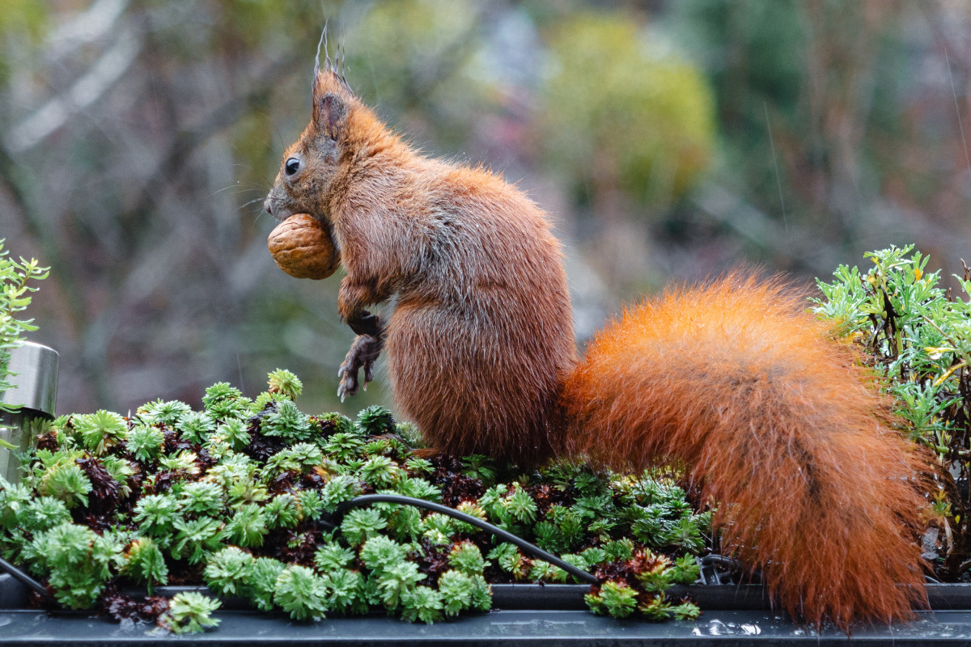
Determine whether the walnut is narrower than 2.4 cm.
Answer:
nope
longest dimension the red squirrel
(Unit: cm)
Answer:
38.2 cm
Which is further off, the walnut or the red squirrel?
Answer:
the walnut
